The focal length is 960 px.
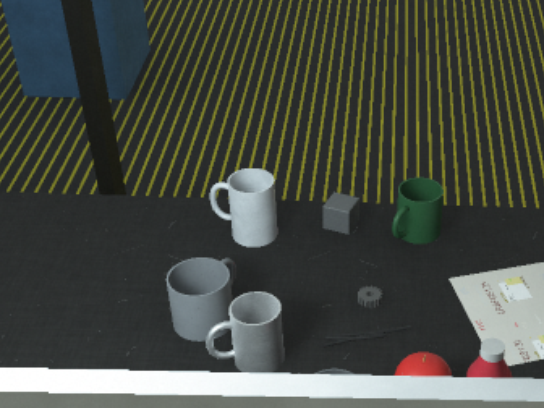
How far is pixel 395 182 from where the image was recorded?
2.960 m

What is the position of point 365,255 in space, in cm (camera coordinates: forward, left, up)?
(156.4, -15.0, -8.3)

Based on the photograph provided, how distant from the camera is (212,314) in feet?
4.584

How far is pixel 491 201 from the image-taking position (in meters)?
2.852

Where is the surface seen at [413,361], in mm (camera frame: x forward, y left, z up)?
(1257, -186, -210)

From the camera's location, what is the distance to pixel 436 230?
157.7cm

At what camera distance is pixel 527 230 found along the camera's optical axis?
159.5 centimetres

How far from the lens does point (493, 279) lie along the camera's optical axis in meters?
1.495

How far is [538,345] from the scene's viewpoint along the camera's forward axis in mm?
1365

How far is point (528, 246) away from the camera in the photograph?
61.34 inches

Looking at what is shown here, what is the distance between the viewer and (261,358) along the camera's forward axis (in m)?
1.337

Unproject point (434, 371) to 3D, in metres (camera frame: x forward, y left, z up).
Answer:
(1.242, -0.212, -0.221)
